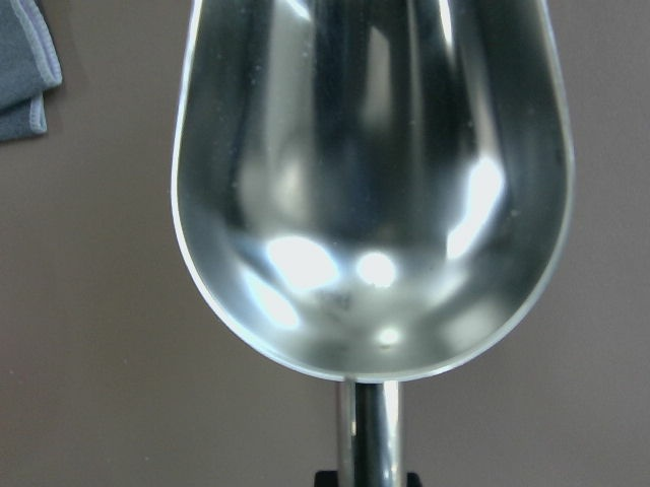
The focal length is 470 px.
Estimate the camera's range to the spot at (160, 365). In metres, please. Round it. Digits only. 0.27
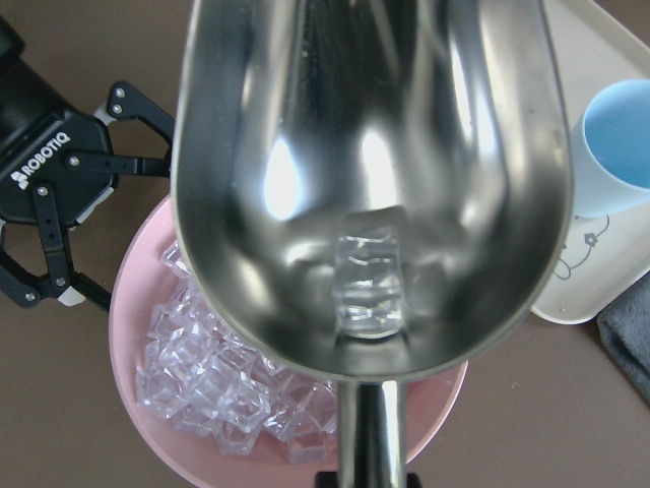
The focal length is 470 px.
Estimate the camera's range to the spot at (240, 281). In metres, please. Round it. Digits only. 0.13
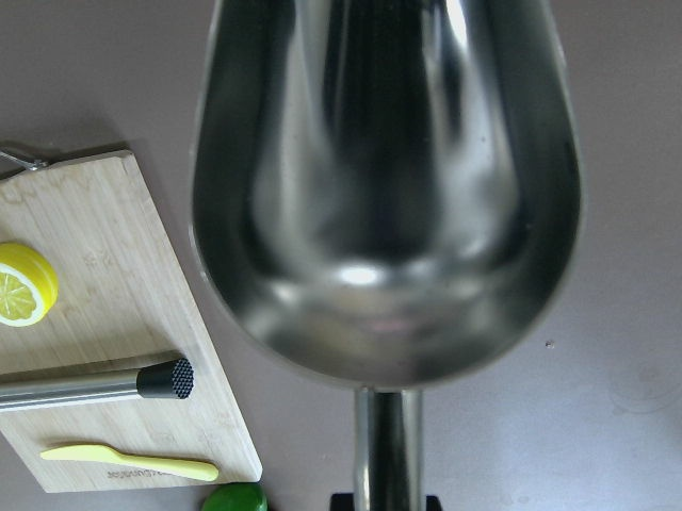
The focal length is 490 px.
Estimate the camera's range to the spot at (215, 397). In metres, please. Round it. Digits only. 0.42
